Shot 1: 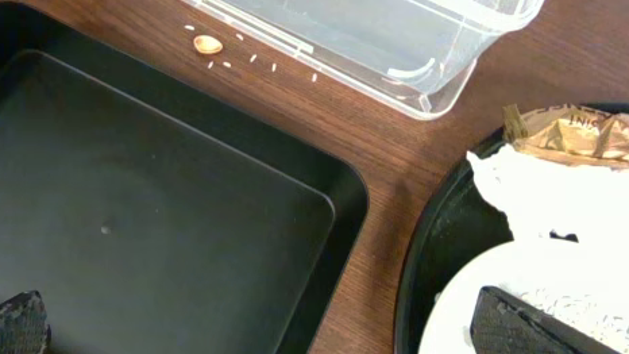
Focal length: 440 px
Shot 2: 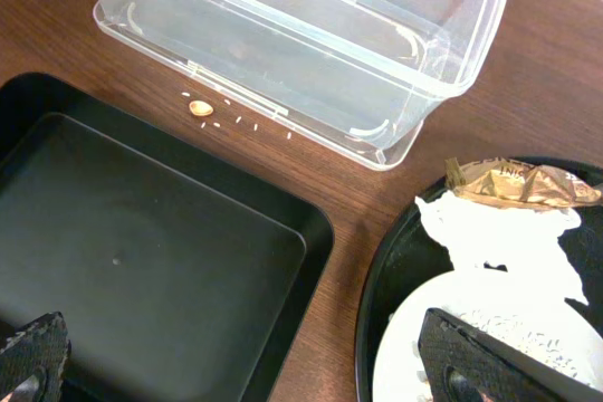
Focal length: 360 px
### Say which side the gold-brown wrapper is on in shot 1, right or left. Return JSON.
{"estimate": "right"}

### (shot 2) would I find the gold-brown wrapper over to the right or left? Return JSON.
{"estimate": "right"}

